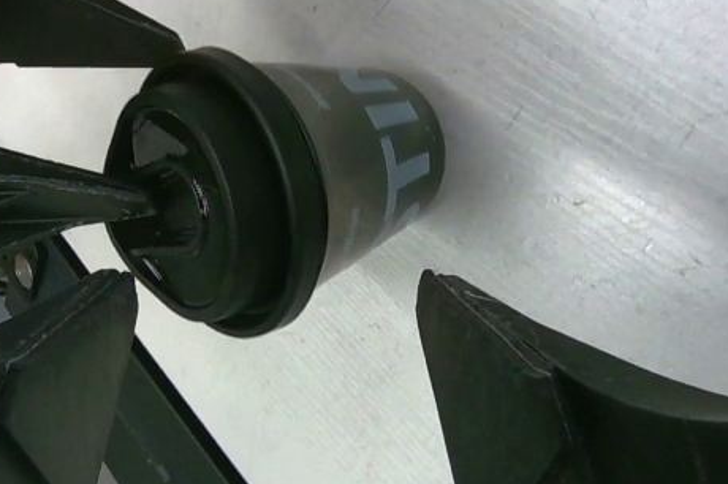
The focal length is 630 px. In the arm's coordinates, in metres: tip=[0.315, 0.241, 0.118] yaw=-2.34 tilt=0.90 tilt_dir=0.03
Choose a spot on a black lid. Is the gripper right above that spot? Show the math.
Black lid: pixel (211, 136)
Going straight down, the gripper lands at: (321, 234)
Gap right in the picture ≈ -0.025 m
Gap up in the picture ≈ 0.026 m
Picture right, in the arm's axes = (cos(yaw), sin(yaw)) = (cos(-2.34), sin(-2.34)) = (-0.696, -0.718)
Picture up, in the arm's axes = (-sin(yaw), cos(yaw)) = (0.718, -0.696)
Move = gap right × picture right + gap up × picture up = -0.025 × (-0.696, -0.718) + 0.026 × (0.718, -0.696) = (0.036, 0.000) m
Target = tip + move = (0.315, 0.241) + (0.036, 0.000) = (0.351, 0.241) m
Length of the move = √(0.036² + 0.000²) = 0.036 m
Lined up (within 0.02 m)? 0.036 ≥ 0.02, so no
